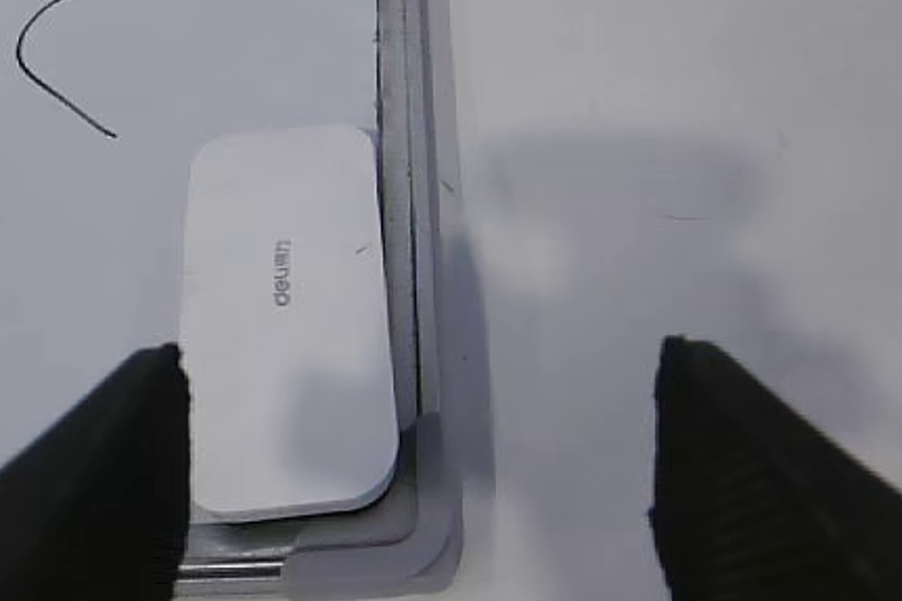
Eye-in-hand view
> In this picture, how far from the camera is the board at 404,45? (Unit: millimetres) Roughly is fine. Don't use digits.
Four hundred one millimetres
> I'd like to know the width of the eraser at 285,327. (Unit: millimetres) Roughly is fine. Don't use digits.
Sixty millimetres
